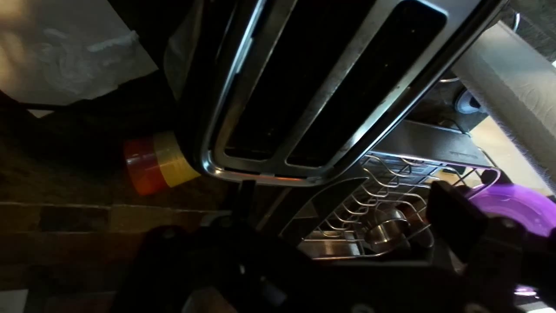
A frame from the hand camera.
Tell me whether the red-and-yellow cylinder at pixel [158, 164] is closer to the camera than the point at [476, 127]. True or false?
True.

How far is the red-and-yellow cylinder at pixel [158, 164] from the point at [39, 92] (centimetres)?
15 cm.

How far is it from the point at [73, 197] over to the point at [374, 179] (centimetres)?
47 cm.

